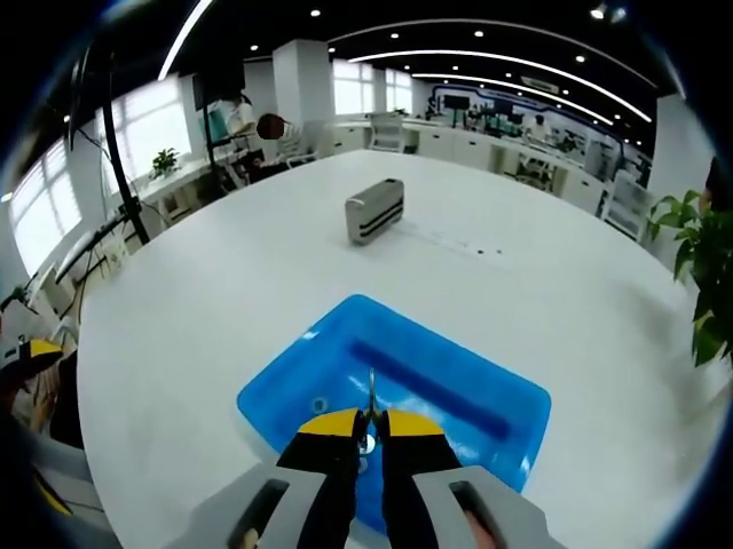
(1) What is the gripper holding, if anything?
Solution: A thin metal piece
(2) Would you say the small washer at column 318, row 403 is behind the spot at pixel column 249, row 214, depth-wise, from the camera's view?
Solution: Nope.
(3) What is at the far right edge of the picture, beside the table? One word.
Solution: Plant
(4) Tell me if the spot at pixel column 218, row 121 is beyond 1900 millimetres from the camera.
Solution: Nope.
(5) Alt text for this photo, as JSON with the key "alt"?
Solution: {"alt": "Fisheye view of a gripper with yellow-tipped jaws over a blue tray on a white table in an office"}
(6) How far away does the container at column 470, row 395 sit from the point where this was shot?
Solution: About 157 millimetres.
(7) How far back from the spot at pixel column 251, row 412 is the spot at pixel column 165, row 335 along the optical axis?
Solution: About 101 millimetres.
